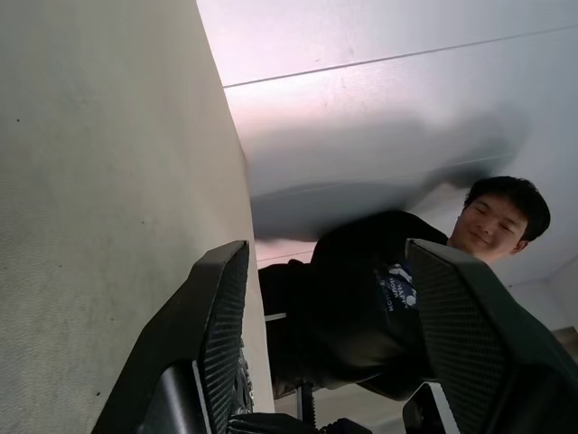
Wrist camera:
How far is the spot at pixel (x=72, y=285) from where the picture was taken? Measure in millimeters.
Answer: Estimated at 130 mm.
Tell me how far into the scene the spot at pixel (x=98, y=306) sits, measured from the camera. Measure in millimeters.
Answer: The camera is 144 mm from the spot at pixel (x=98, y=306).
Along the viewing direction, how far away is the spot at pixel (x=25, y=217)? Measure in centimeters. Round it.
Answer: That's 11 cm.
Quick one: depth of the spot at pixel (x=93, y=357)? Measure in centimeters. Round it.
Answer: Maybe 13 cm.
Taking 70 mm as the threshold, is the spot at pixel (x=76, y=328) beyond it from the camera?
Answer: yep
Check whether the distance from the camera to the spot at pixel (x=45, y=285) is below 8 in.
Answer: yep
